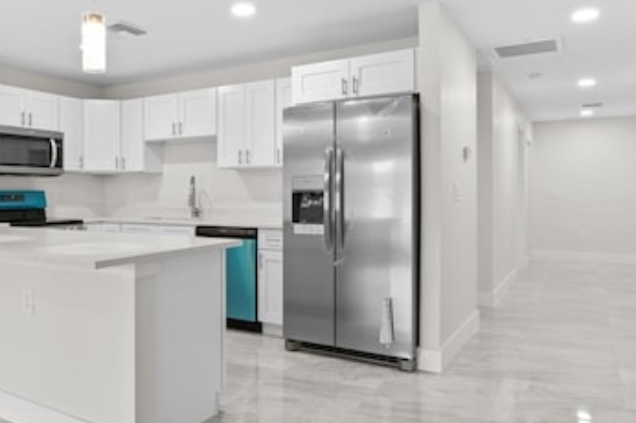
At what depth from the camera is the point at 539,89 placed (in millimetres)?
7526

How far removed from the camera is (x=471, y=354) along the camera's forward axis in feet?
14.9

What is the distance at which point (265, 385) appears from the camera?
11.7 ft

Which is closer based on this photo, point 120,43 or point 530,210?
point 120,43

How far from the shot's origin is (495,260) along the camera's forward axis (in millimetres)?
6589

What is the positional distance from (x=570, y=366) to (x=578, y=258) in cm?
695

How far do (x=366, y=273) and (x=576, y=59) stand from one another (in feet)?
10.7

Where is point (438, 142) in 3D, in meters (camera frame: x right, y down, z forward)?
(0.76, -0.46, 4.07)

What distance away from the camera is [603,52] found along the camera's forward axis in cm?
567

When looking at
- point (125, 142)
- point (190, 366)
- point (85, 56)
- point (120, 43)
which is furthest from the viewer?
point (125, 142)

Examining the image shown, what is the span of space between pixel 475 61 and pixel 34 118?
395 cm

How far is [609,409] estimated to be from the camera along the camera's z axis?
3.50 metres

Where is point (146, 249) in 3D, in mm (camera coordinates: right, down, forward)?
(-755, 166, 2475)

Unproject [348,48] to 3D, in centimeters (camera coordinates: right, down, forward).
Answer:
(23, -138, 505)

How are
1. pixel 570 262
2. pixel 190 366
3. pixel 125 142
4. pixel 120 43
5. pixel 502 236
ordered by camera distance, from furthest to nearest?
1. pixel 570 262
2. pixel 502 236
3. pixel 125 142
4. pixel 120 43
5. pixel 190 366

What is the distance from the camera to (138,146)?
5709 mm

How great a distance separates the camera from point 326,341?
4.25 metres

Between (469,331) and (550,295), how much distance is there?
2.54 meters

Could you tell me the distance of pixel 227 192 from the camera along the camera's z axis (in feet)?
18.7

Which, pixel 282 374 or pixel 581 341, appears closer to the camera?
pixel 282 374

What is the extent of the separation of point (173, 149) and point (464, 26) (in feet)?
9.87

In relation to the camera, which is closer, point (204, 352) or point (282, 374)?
point (204, 352)

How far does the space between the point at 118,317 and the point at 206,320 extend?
572mm
